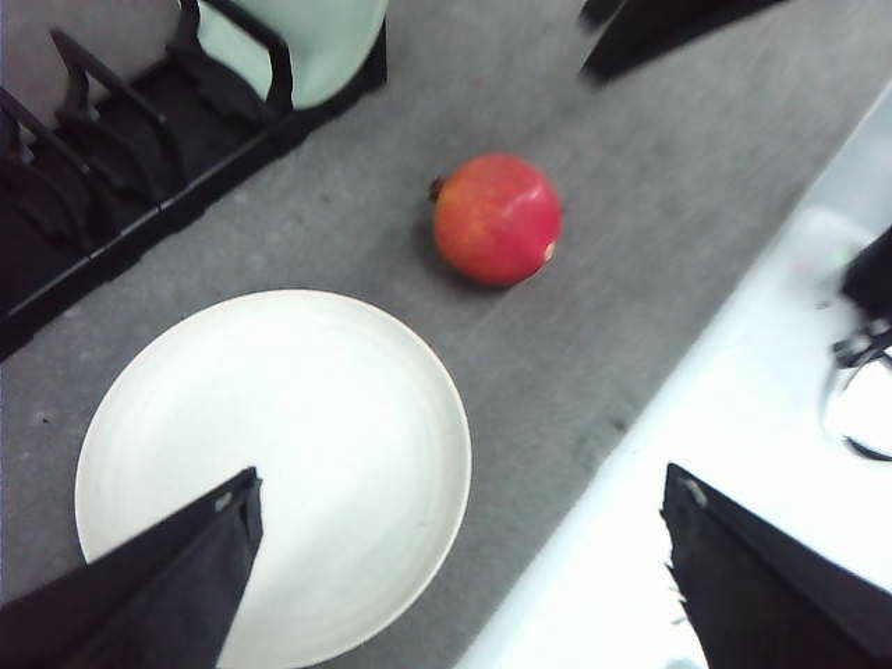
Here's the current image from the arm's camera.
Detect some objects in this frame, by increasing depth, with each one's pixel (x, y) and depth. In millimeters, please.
1. white plate: [354, 429]; 368 mm
2. red pomegranate: [498, 222]; 369 mm
3. black dish rack: [124, 166]; 416 mm
4. white plate: [329, 41]; 424 mm

